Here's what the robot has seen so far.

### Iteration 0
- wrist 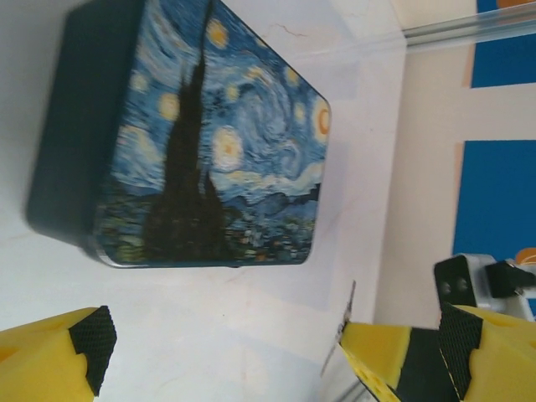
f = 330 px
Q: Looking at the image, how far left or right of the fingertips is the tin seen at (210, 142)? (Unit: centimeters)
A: 3.0 centimeters to the left.

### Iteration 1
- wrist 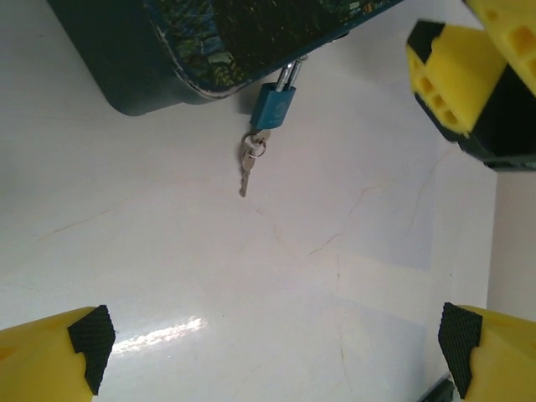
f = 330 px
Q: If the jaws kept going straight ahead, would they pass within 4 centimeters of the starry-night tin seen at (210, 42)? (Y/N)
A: N.
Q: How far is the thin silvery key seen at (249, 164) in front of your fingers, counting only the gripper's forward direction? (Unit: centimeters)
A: 12.3 centimeters.
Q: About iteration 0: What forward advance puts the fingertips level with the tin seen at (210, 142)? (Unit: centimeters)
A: 8.7 centimeters.
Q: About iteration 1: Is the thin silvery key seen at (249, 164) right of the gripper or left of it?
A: Left.
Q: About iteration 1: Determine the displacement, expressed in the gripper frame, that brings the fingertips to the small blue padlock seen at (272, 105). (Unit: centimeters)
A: 0.0 centimeters to the left, 4.0 centimeters up, 12.2 centimeters forward.
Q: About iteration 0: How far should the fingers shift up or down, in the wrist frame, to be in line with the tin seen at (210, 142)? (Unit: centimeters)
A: 2.8 centimeters up.
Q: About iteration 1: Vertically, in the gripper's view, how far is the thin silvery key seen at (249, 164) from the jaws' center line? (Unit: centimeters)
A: 0.5 centimeters up.
